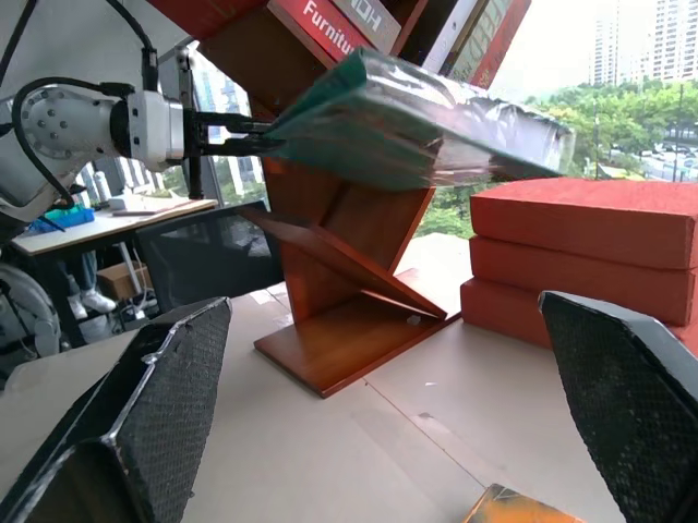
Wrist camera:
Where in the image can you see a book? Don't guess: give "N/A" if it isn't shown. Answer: <413, 124>
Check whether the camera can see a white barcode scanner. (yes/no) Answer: No
